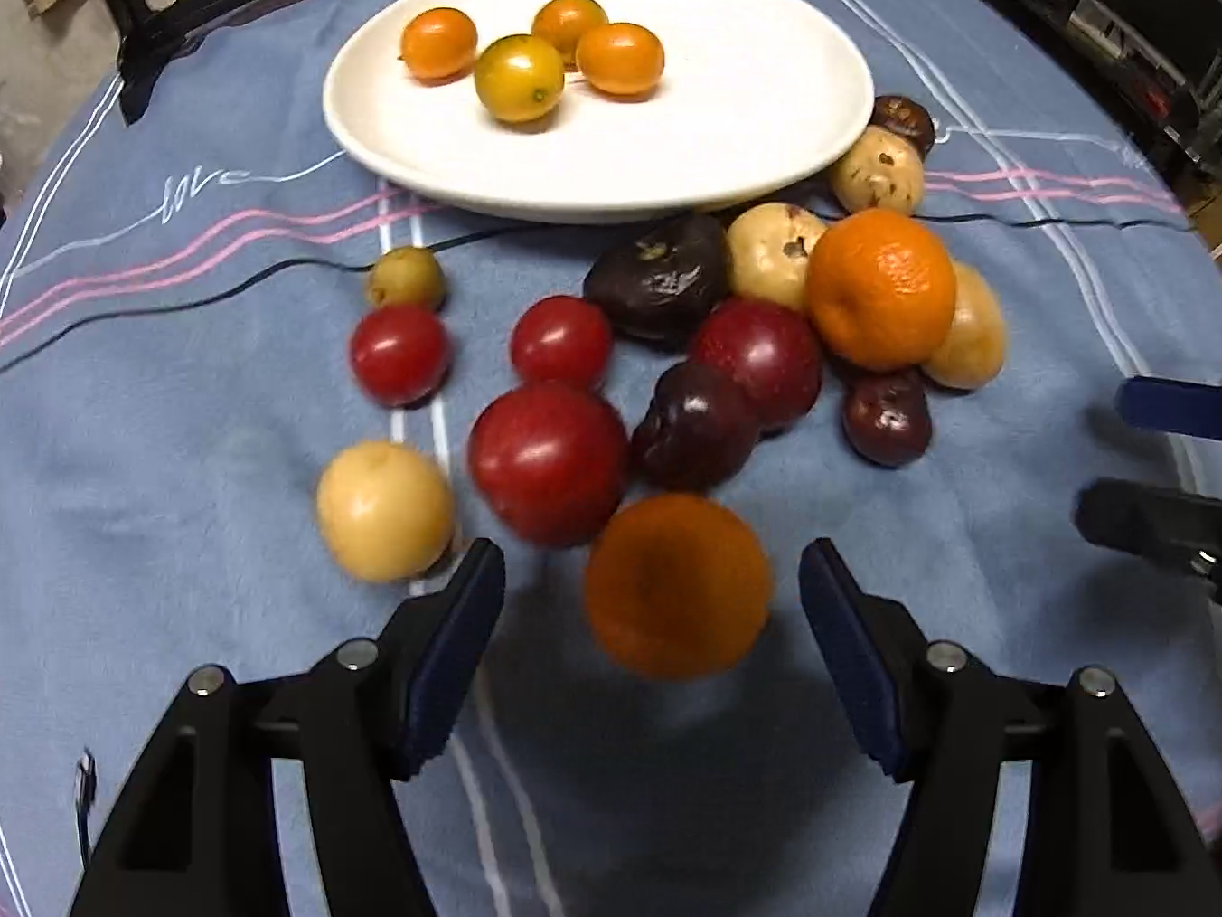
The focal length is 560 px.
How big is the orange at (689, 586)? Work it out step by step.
Real size ≈ 4.3 cm
Endpoints: (584, 586), (772, 586)
Size in the image = 772 − 584 = 188 px
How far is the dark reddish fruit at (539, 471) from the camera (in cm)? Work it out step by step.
Real size ≈ 3.8 cm
Endpoints: (496, 515), (608, 403)
Size in the image = √((608 − 496)² + (515 − 403)²) = 158 px
Depth = focal length × real size / size in the image = 560 × 3.8 / 158 = 13.5 cm
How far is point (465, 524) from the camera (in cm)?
15.0
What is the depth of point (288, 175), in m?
0.206
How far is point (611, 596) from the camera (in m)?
0.118
